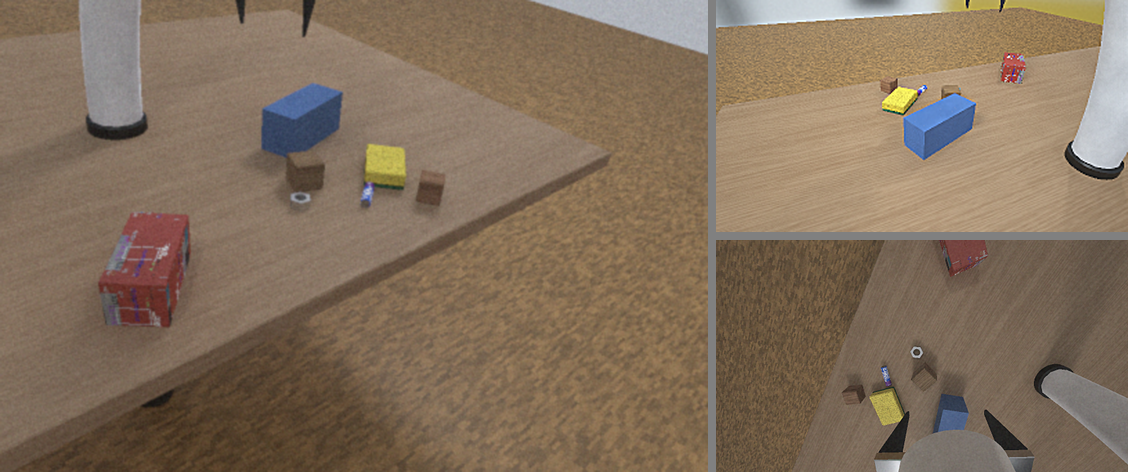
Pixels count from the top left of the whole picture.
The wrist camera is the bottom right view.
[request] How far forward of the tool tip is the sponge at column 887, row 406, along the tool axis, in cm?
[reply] 19.9 centimeters
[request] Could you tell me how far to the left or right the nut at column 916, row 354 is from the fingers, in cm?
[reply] 5.4 centimeters left
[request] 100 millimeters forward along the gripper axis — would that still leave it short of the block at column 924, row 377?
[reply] yes
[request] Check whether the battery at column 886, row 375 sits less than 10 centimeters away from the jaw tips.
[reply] no
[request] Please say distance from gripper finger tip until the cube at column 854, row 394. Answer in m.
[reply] 0.289 meters
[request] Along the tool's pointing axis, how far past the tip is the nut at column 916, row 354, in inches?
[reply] 8.5 inches
